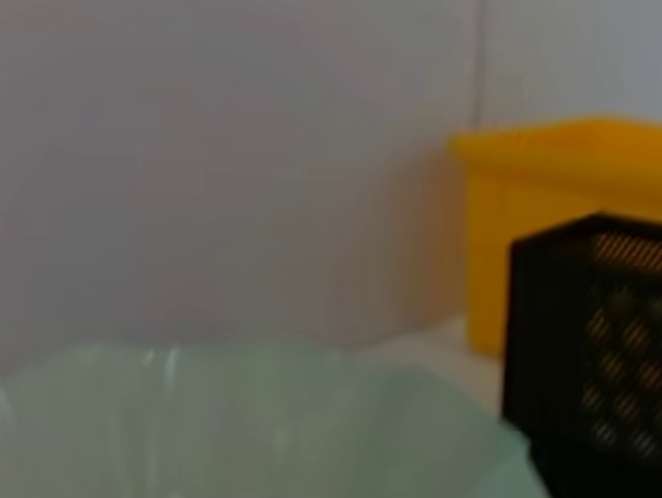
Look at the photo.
Query: Point 67,100: less than 100 cm from camera? Answer yes or no.
Result: Yes.
Query: I'm checking: point 326,497 further than 20 cm from the camera? Answer yes or no.
Result: Yes.
Query: Which of point 333,402 and point 477,122 is the camera farther from?
Result: The more distant is point 477,122.
Query: How far into the scene is point 482,378, counting from the camera? Answer in centimetres. Roughly is fine.
Result: Point 482,378 sits about 54 cm away.
Query: How far is point 482,378 located from point 28,447? Answer in centimetres. Roughly is fine.
Result: Estimated: 25 cm.
Query: So which is further, point 28,447 or point 410,133?
Result: That would be point 410,133.
